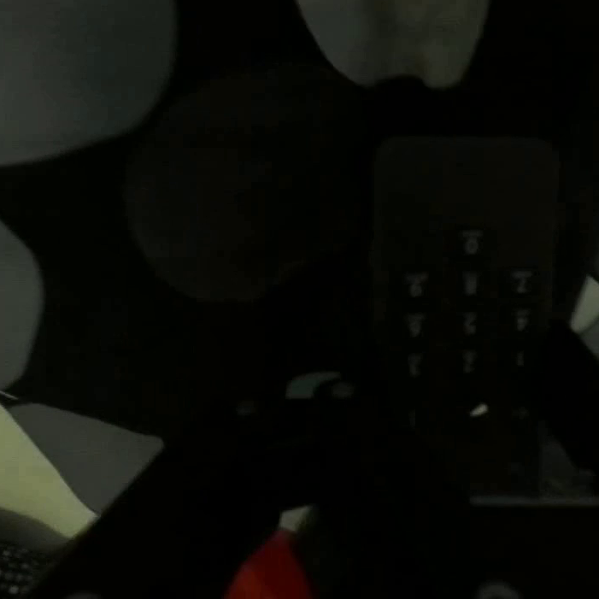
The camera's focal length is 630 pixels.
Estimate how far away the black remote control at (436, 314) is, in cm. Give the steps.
Physical size ≈ 4.1 cm
Opposite edges: (374, 312), (547, 318)
Size in the image = sqrt((547 - 374)^2 + (318 - 312)^2) = 173 px
Distance = focal length * physical size / size in the image = 630 * 4.1 / 173 = 14.9 cm
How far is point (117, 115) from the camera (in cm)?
23.9
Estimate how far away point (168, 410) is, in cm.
29.8
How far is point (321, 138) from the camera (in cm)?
27.6
